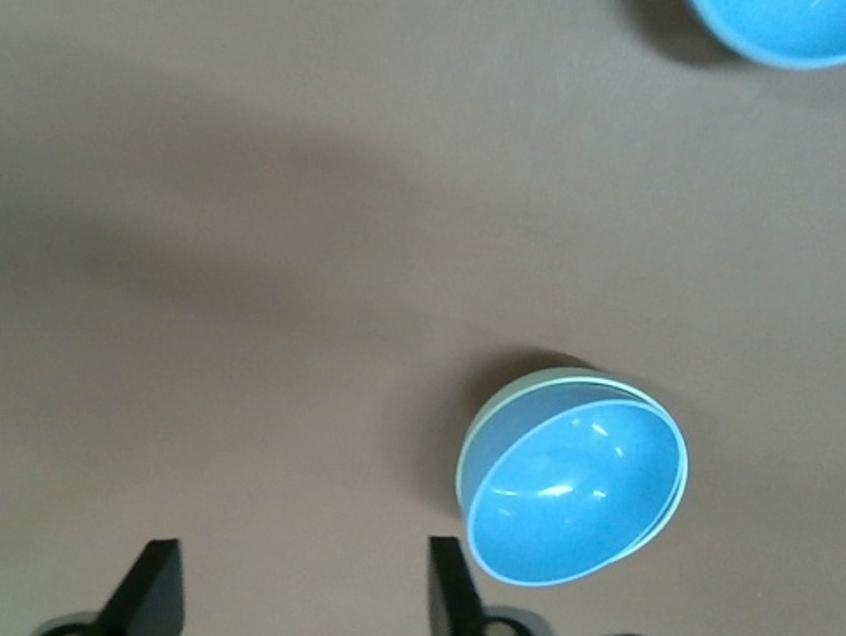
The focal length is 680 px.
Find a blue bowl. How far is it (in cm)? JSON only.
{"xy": [573, 464], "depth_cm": 42.2}
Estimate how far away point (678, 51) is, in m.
0.357
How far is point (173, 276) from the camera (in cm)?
41.9
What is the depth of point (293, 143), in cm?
38.6
